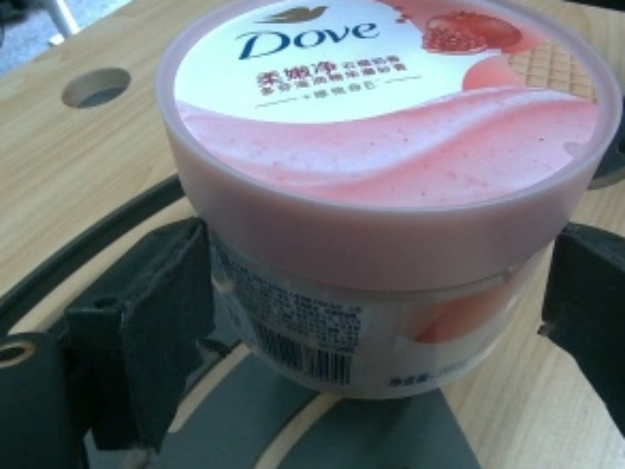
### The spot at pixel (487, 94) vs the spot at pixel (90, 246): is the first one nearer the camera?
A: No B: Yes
B

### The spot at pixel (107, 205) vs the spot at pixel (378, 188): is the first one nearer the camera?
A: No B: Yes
A

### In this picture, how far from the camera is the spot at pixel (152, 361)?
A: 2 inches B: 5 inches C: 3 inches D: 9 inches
C

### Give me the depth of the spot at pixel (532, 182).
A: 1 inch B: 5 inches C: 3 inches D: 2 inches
C

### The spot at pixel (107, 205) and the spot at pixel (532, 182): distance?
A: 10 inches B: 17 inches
A

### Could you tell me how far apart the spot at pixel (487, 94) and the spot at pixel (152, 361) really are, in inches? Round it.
3 inches

